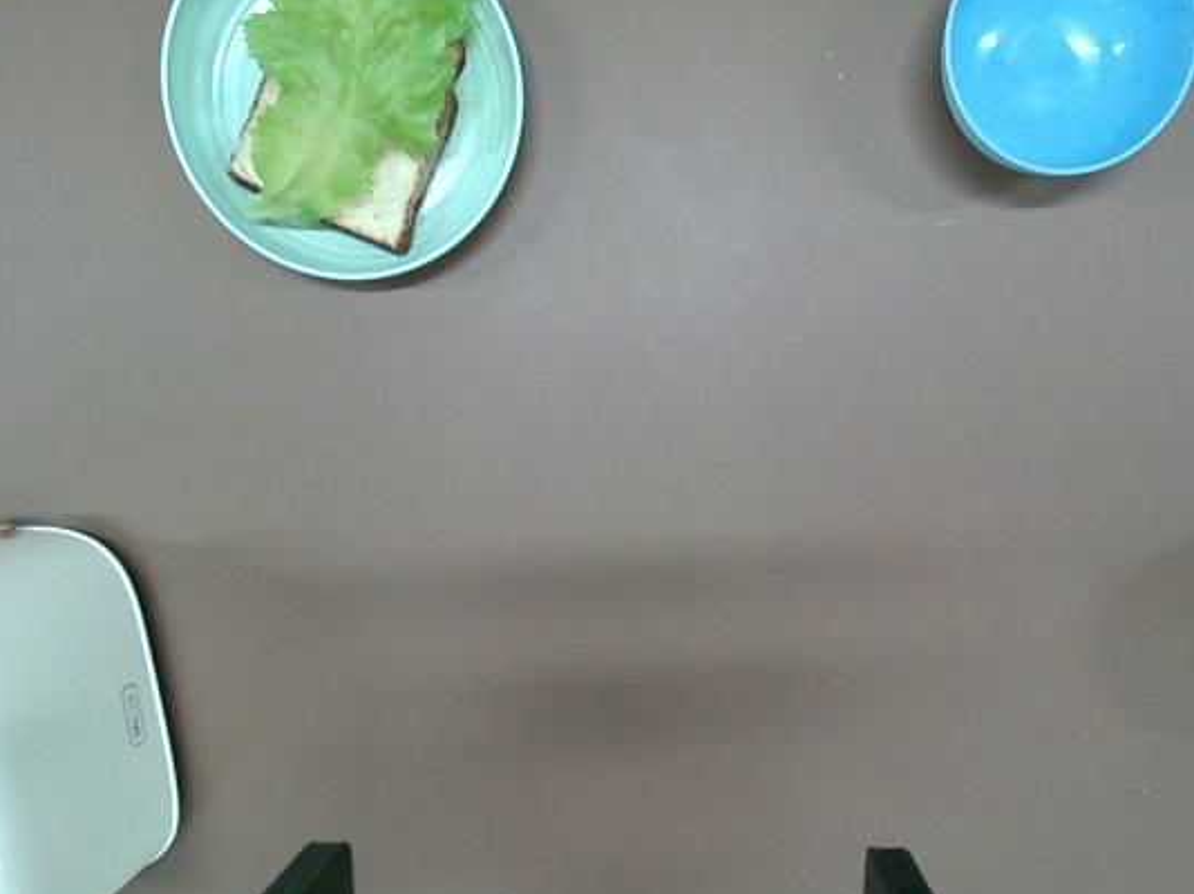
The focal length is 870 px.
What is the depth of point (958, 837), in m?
0.58
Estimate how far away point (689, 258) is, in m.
0.51
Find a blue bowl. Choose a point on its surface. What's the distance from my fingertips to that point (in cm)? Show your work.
Where the fingertips would meet: at (612, 867), depth ≈ 16.4 cm
Blue bowl: at (1058, 81), depth ≈ 48.6 cm
Ahead = object depth - fingertip depth = 48.6 - 16.4 = 32.2 cm
Right of the fingertips ≈ 23.2 cm
Down from the fingertips ≈ -32.1 cm
Distance = √(ahead² + right² + down²) = √(32.2² + 23.2² + (-32.1)²) = 51.0 cm
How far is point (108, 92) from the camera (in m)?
0.50
